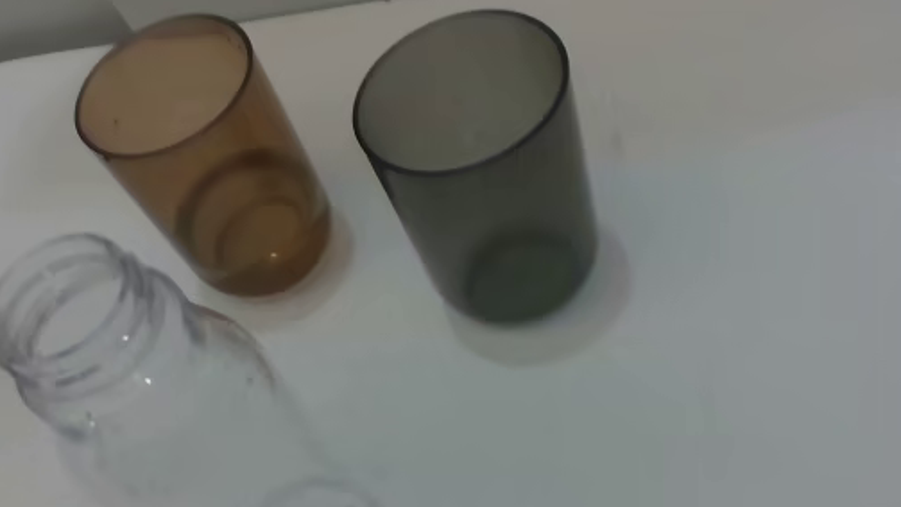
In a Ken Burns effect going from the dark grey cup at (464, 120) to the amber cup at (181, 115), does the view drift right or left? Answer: left
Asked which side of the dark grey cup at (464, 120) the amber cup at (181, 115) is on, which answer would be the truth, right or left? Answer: left
